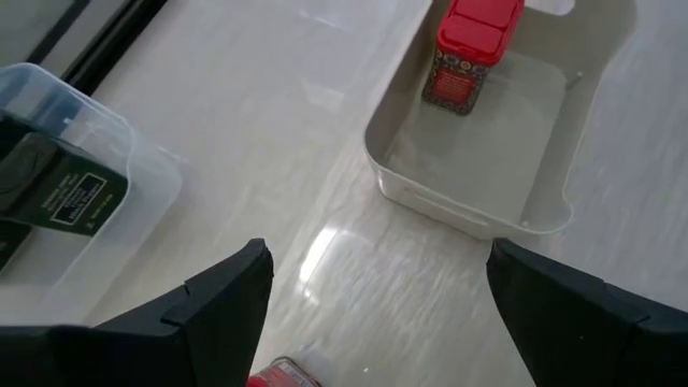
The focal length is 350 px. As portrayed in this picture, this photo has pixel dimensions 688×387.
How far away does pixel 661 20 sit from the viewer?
1.076ft

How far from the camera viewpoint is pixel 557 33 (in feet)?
0.922

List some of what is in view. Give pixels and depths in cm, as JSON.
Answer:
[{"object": "red-capped spice", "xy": [468, 48], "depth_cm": 23.6}]

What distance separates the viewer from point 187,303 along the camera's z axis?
0.065m

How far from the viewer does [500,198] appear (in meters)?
0.290

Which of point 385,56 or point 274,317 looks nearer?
point 274,317

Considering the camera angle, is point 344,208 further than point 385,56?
No

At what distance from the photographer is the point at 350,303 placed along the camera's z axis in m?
0.276

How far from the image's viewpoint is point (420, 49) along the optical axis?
0.272 meters

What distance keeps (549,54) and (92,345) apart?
0.363 metres

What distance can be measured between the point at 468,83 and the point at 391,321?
19.3 cm

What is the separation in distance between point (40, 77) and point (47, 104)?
29 millimetres

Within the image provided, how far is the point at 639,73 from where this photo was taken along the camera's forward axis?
1.031 feet

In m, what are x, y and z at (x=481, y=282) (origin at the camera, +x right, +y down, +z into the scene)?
(0.106, 0.067, 0.274)

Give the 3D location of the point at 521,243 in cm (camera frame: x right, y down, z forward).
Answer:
(14.1, 3.7, 27.9)

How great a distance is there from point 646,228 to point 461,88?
0.609 feet

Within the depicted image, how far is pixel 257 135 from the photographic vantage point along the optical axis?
326 mm
